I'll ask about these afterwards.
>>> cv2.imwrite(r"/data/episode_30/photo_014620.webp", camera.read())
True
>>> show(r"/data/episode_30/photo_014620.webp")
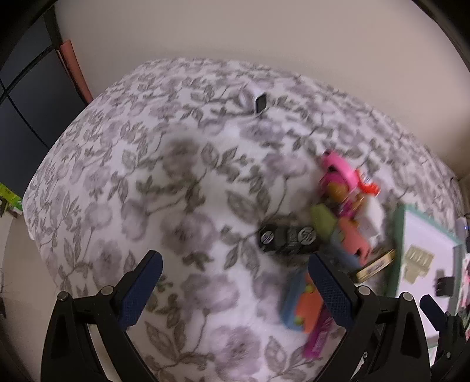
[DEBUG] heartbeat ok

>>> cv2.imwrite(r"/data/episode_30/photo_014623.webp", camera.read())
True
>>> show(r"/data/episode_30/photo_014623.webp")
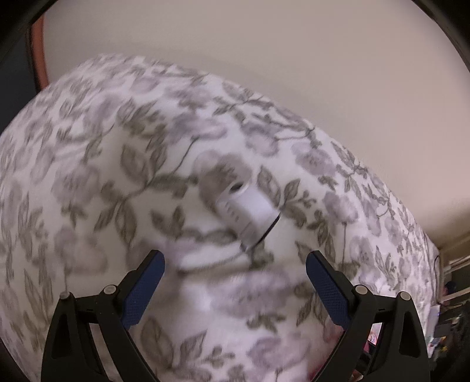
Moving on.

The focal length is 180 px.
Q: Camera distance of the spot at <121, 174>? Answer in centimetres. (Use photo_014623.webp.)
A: 16
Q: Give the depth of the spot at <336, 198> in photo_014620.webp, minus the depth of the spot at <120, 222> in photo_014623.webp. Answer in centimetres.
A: 6
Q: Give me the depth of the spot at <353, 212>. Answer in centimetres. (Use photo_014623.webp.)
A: 22
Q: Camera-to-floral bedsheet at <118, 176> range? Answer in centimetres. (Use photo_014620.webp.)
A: 25
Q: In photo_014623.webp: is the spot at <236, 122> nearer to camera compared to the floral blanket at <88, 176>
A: Nope.
